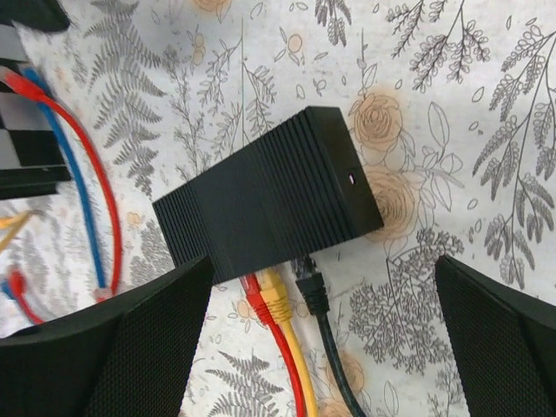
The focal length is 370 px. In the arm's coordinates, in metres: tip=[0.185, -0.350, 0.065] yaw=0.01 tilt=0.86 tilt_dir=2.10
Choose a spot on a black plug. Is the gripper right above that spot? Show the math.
Black plug: pixel (312, 289)
Spot straight below the gripper: (378, 234)
Error right in the picture ≈ -0.031 m
Error up in the picture ≈ -0.031 m
Picture right, in the arm's axes = (cos(yaw), sin(yaw)) = (cos(0.01), sin(0.01)) = (1.000, 0.010)
Picture up, in the arm's axes = (-sin(yaw), cos(yaw)) = (-0.010, 1.000)
Move = error right × picture right + error up × picture up = -0.031 × (1.000, 0.010) + (-0.031) × (-0.010, 1.000) = (-0.031, -0.031) m
Target = tip + move = (0.185, -0.350) + (-0.031, -0.031) = (0.154, -0.381) m
Distance to move = √((-0.031)² + (-0.031)²) = 0.044 m
Lined up (within 0.02 m)? 0.044 ≥ 0.02, so no
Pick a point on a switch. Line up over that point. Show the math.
Switch: pixel (265, 201)
Spot straight below the gripper: (378, 234)
Error right in the picture ≈ -0.053 m
Error up in the picture ≈ 0.018 m
Picture right, in the arm's axes = (cos(yaw), sin(yaw)) = (cos(0.01), sin(0.01)) = (1.000, 0.010)
Picture up, in the arm's axes = (-sin(yaw), cos(yaw)) = (-0.010, 1.000)
Move = error right × picture right + error up × picture up = -0.053 × (1.000, 0.010) + 0.018 × (-0.010, 1.000) = (-0.053, 0.017) m
Target = tip + move = (0.185, -0.350) + (-0.053, 0.017) = (0.132, -0.333) m
Distance to move = √((-0.053)² + 0.017²) = 0.056 m
Lined up before moving (within 0.02 m)? 0.056 ≥ 0.02, so no
